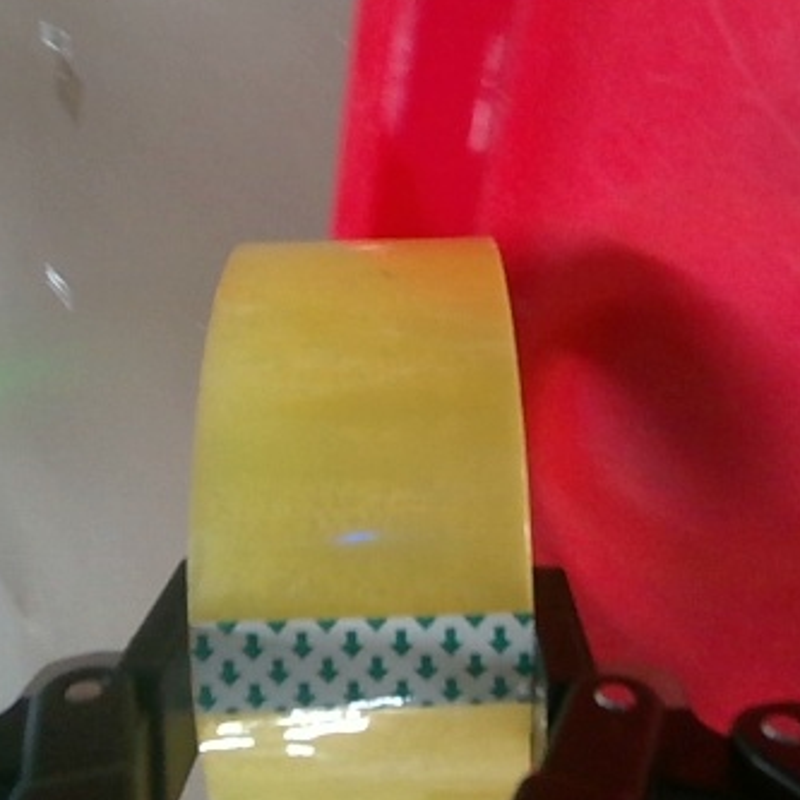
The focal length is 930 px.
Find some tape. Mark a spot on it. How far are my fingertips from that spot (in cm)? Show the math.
Where the fingertips would meet: pixel (379, 613), depth ≈ 16.4 cm
Tape: pixel (363, 630), depth ≈ 13.2 cm
Forward = object depth − fingertip depth = 13.2 − 16.4 = -3.2 cm
Right of the fingertips ≈ 0.0 cm
Down from the fingertips ≈ -0.9 cm
Distance = √(forward² + right² + down²) = √((-3.2)² + 0.0² + (-0.9)²) = 3.3 cm
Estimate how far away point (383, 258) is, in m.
0.17
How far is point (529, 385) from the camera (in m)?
0.24
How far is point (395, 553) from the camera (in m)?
0.13
